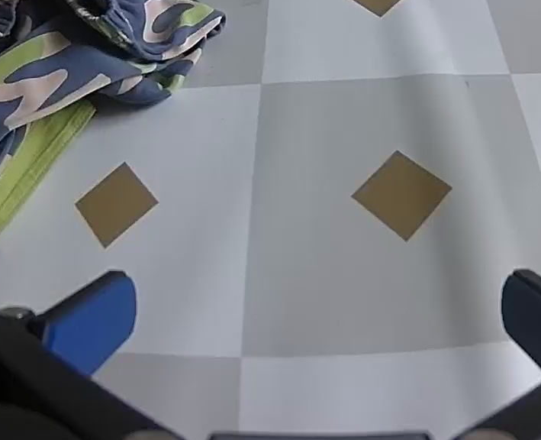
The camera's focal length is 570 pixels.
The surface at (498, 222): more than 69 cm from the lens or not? No.
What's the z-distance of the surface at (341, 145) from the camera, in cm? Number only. 34.2
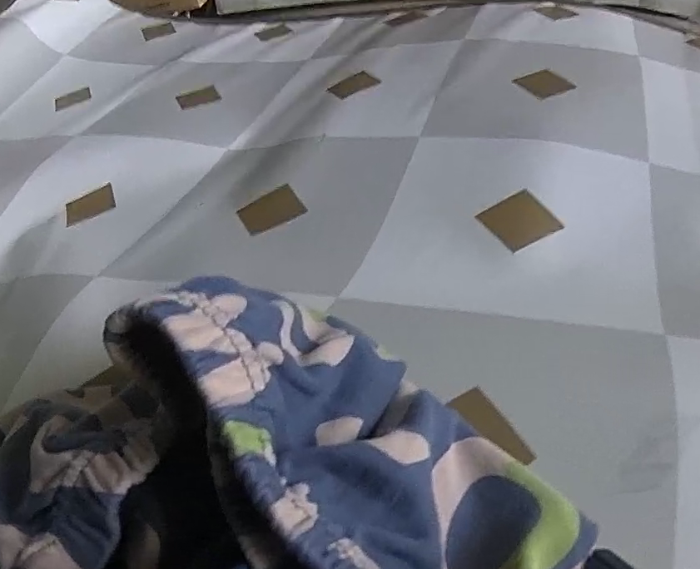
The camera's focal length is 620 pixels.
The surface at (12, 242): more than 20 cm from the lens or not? Yes.
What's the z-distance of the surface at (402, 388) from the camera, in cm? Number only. 22.5
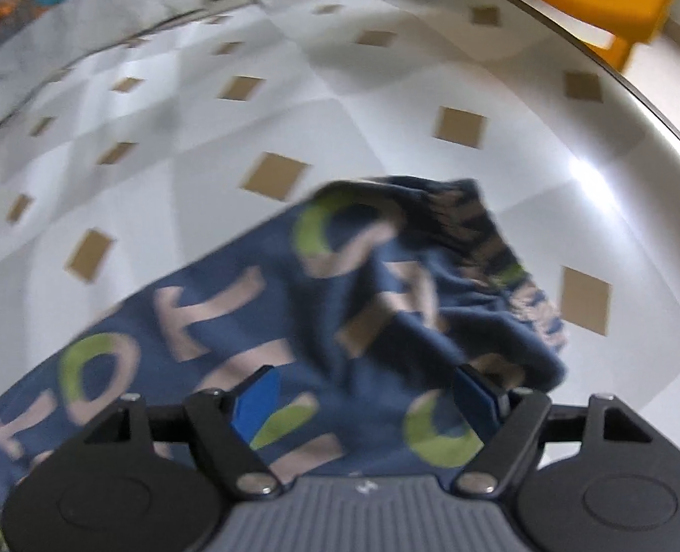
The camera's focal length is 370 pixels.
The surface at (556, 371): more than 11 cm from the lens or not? Yes.
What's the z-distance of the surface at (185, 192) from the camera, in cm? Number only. 28.8
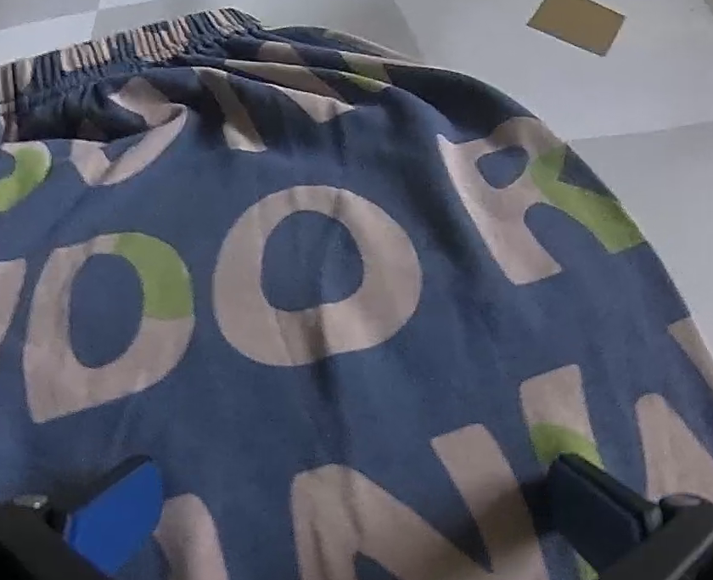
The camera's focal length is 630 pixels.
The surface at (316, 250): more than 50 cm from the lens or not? No.
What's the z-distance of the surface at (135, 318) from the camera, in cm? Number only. 17.7
